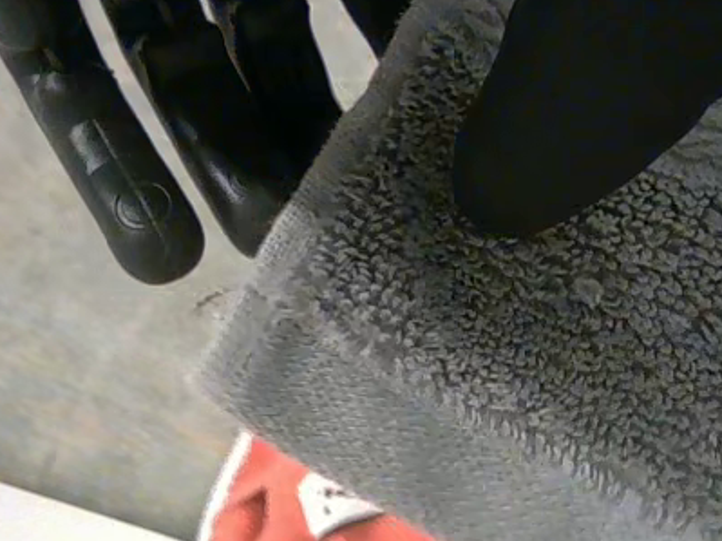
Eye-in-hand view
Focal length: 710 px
Tell me how far into the scene the spot at pixel (277, 529) sits, measured from the camera.
A: 587 millimeters
B: 329 millimeters
C: 104 millimeters
D: 185 millimeters
B
Tell me how far into the scene the spot at pixel (84, 234) sits, measured from the camera.
A: 254 millimeters
B: 173 millimeters
C: 374 millimeters
D: 550 millimeters
D
Tell me how far into the scene the spot at pixel (230, 248) sits, measured from the camera.
A: 383 millimeters
B: 252 millimeters
C: 884 millimeters
D: 582 millimeters
D
Tell me how far into the scene the spot at pixel (174, 299) sits, measured from the camera.
A: 1215 millimeters
B: 579 millimeters
C: 276 millimeters
B
Tell me how far into the scene the spot at pixel (91, 339) sits, measured from the camera.
A: 568 millimeters
B: 1962 millimeters
C: 1056 millimeters
A
Tell me how far into the scene the spot at pixel (223, 523) sits, measured from the camera.
A: 181 millimeters
B: 393 millimeters
B
